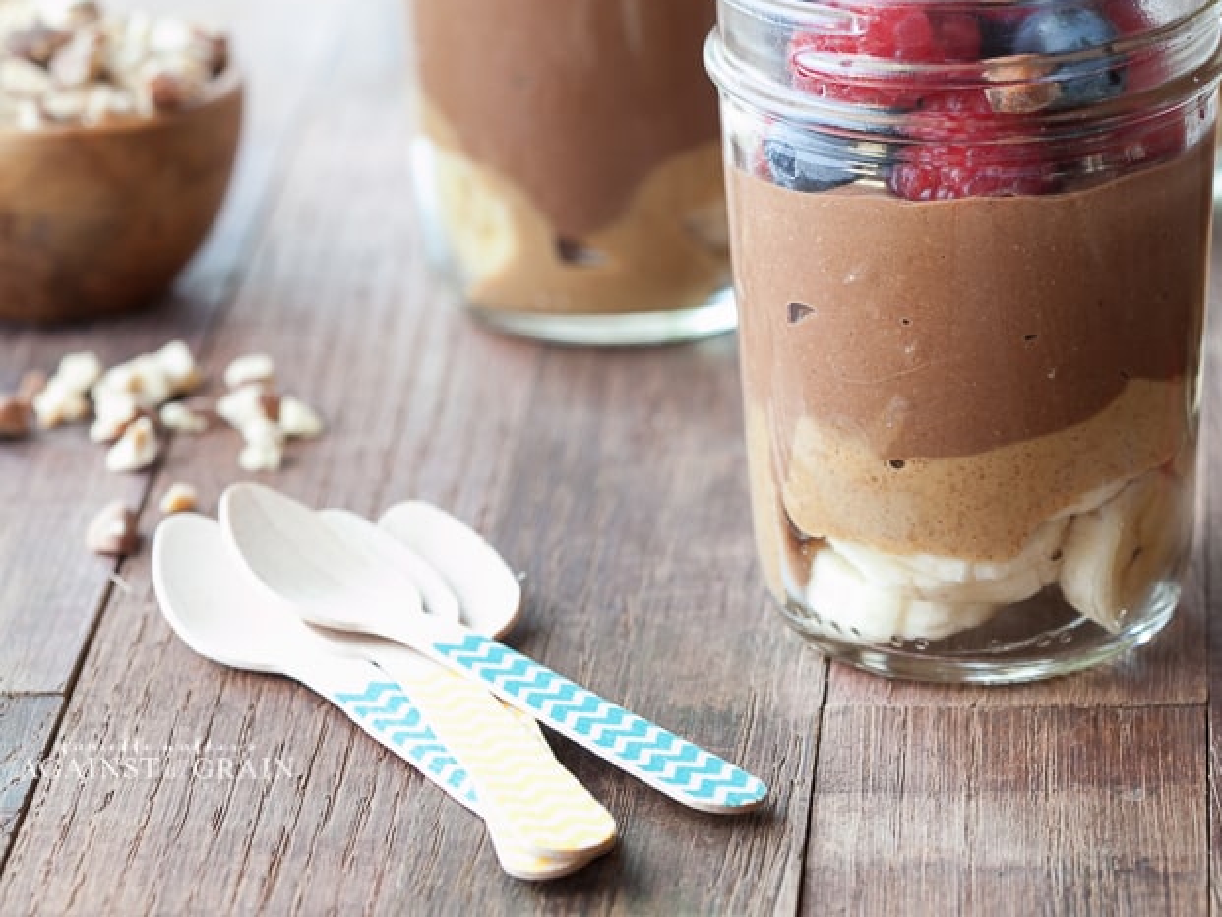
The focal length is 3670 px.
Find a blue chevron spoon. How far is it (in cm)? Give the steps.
Position in the image: (463, 650)
Endpoints: (219, 508), (750, 807)
Size in the image = √((750 - 219)² + (807 - 508)²) = 609 px
Actual size ≈ 8.5 cm
Depth = focal length · actual size / size in the image = 3670 · 8.5 / 609 = 51.2 cm
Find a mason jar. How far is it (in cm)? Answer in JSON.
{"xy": [971, 305], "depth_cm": 48.3}
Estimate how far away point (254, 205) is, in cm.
66.6
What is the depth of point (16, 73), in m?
0.61
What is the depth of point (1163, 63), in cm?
48.2
